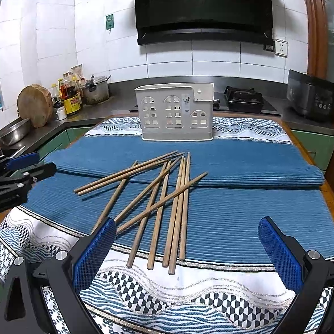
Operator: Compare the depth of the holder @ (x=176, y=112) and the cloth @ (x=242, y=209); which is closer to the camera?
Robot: the cloth
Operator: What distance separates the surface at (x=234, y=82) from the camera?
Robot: 40.2 in
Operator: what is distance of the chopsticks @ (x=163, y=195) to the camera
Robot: 11.4 in
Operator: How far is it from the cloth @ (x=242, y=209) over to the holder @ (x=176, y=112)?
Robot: 10.7 in
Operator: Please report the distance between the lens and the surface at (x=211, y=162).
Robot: 14.1 in
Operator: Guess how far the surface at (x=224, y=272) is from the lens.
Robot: 6.9 in
